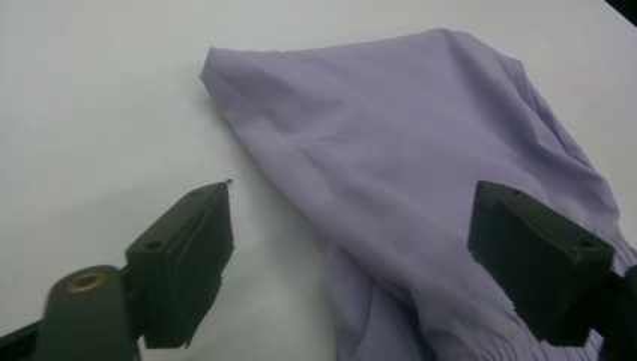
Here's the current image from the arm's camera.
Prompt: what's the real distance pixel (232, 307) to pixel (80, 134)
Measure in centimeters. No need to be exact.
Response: 10 cm.

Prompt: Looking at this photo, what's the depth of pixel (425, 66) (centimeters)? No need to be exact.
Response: 20 cm.

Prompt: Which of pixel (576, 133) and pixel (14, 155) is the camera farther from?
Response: Pixel (576, 133).

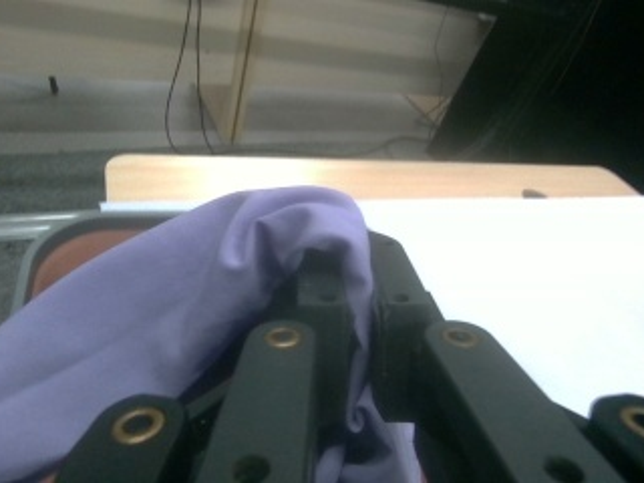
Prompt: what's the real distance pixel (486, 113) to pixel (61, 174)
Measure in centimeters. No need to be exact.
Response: 141 cm.

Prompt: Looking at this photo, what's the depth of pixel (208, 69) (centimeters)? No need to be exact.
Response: 137 cm.

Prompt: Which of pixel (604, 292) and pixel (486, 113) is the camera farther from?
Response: Pixel (486, 113).

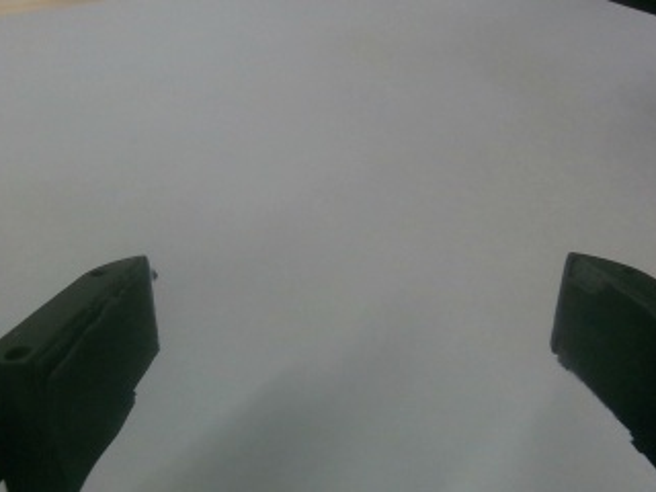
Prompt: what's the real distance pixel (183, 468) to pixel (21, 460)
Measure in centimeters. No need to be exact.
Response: 7 cm.

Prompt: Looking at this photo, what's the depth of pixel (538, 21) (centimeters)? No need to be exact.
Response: 41 cm.

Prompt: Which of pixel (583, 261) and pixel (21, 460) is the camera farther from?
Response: Pixel (583, 261).

